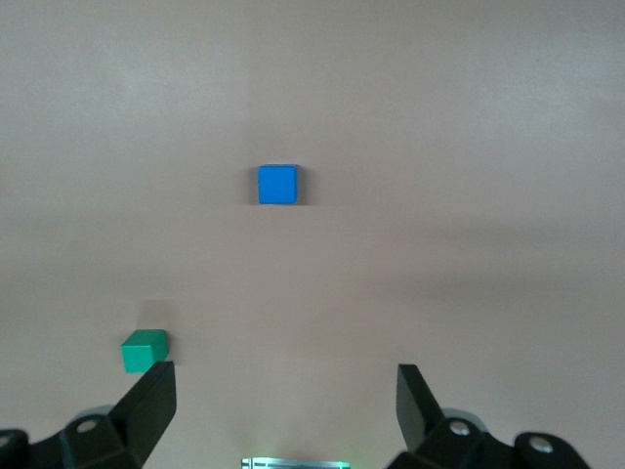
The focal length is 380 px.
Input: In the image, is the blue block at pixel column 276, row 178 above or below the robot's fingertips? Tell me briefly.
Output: In the image, the blue block at pixel column 276, row 178 is above the robot's fingertips.
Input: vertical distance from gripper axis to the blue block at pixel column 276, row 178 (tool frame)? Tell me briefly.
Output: Looks like 9.6 cm up.
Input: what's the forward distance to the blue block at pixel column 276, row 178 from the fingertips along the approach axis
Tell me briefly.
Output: 35.2 cm more.
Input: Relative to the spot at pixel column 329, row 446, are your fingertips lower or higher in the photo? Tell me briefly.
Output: The fingertips are higher in the photo.
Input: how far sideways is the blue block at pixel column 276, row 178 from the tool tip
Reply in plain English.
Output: 3.6 cm to the left to line up with the blue block at pixel column 276, row 178.
